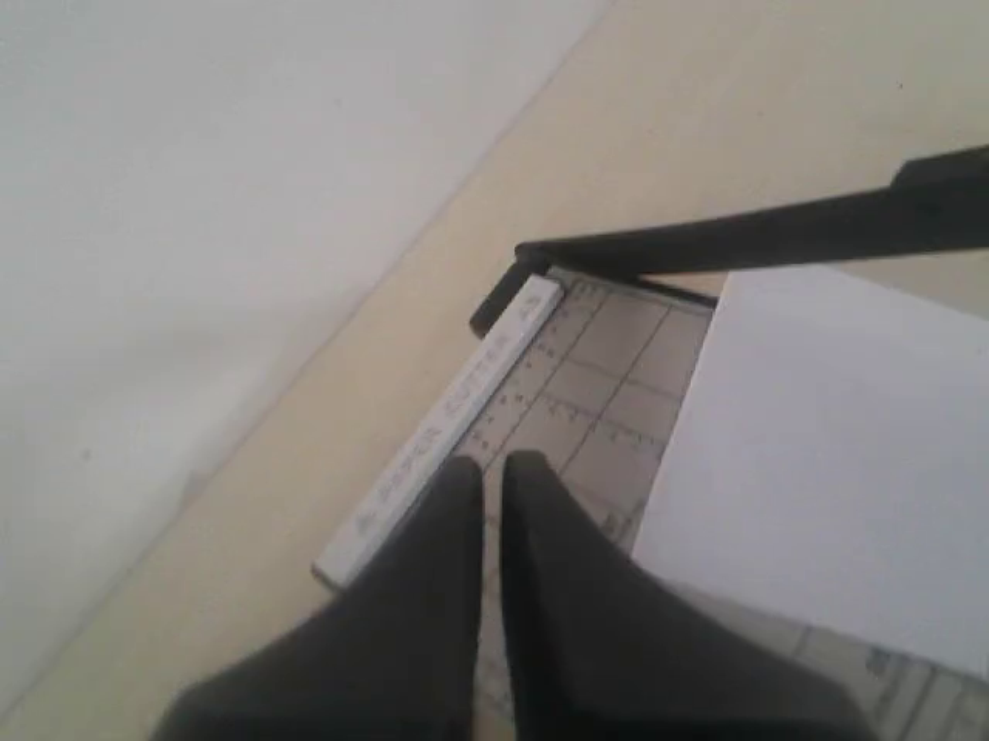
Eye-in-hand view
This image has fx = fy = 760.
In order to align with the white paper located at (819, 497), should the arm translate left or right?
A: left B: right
B
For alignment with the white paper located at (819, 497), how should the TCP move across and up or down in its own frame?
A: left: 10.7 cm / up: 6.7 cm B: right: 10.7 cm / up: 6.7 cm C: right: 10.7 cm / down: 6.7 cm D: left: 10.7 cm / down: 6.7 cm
C
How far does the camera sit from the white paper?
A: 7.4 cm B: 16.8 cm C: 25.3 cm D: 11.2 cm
C
